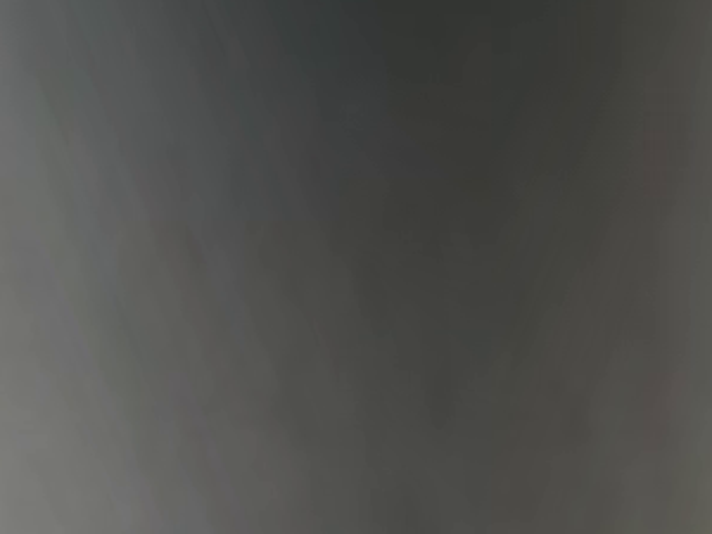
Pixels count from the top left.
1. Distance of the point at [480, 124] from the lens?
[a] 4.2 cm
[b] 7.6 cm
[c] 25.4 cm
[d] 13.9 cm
a
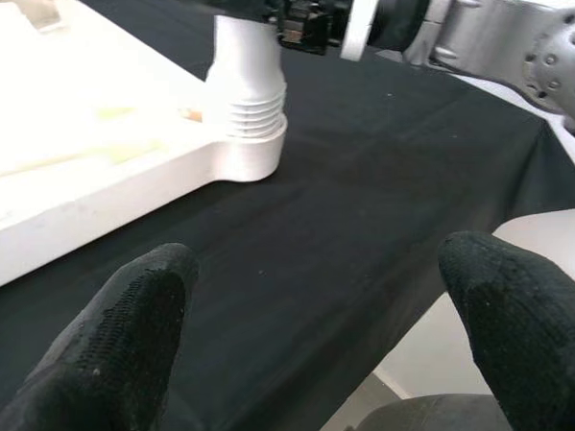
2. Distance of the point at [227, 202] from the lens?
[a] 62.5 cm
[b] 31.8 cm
b
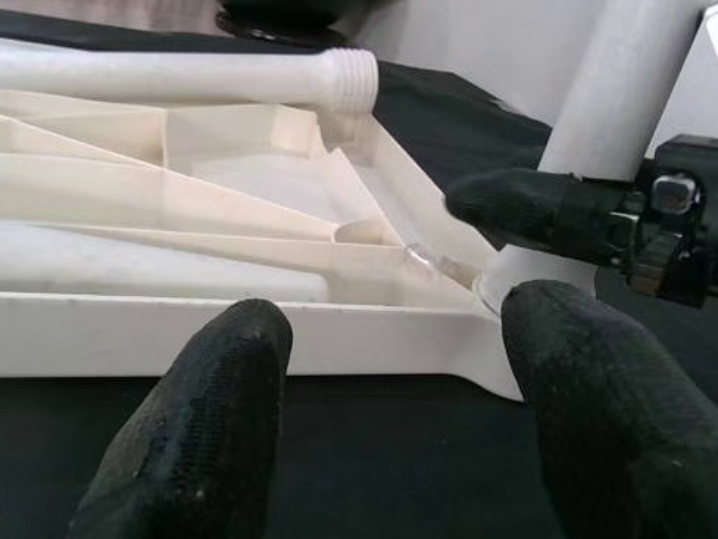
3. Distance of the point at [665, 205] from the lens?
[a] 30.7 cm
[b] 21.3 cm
b
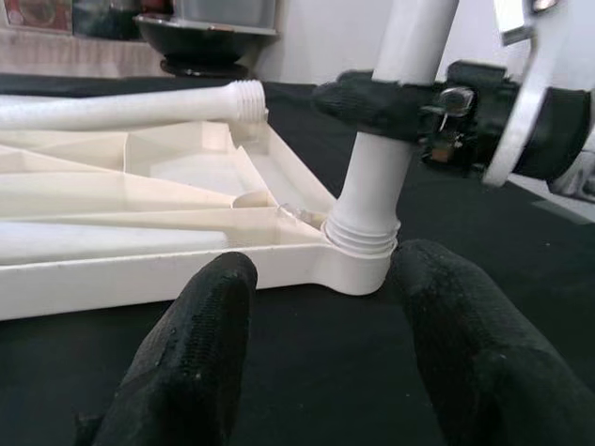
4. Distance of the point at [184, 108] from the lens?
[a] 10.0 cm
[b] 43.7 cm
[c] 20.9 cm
b
